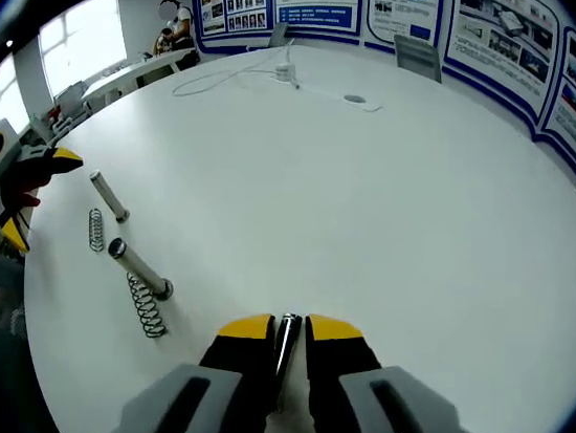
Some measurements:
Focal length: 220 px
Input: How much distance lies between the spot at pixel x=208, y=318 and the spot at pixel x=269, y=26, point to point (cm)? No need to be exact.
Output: 317 cm
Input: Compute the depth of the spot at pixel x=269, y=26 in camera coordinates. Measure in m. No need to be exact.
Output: 2.06 m
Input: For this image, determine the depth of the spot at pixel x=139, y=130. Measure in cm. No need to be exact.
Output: 31 cm
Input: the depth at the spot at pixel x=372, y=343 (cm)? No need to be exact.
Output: 11 cm
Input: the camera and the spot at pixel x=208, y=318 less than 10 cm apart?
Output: No
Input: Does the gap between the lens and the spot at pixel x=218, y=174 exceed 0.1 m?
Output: Yes
